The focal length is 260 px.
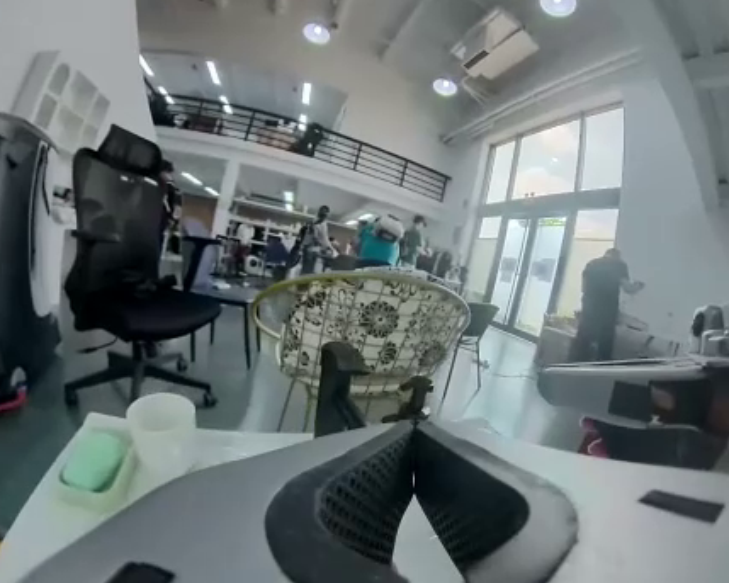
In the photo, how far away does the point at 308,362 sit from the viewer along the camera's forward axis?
50.8cm

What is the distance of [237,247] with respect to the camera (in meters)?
4.738

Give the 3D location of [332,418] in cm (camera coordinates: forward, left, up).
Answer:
(29.9, 4.3, -15.6)

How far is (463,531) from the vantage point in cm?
6.3

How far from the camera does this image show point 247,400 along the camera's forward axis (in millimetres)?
1175

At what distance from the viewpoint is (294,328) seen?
0.478 metres

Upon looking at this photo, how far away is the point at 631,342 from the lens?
1772 millimetres

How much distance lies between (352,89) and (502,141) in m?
3.578

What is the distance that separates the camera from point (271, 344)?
1944 mm

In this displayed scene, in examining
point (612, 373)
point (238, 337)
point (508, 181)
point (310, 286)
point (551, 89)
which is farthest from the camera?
point (508, 181)

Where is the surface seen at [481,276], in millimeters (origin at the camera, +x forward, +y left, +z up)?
(5128, -2504, 342)

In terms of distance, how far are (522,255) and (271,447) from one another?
16.646 feet

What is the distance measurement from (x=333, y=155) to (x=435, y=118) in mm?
2725

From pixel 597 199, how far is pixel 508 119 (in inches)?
107.12

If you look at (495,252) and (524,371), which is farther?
(495,252)

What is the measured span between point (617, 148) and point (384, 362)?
16.187 feet

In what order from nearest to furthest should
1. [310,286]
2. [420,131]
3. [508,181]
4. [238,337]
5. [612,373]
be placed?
[612,373] → [310,286] → [238,337] → [508,181] → [420,131]

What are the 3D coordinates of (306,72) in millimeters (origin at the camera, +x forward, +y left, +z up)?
(4543, 1388, 4607)

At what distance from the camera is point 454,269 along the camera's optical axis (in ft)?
16.616

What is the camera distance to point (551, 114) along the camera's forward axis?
11.417 feet

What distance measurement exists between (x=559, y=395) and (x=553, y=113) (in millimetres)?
5798

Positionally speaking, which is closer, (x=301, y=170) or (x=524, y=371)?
(x=524, y=371)

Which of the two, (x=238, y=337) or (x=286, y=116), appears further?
(x=286, y=116)
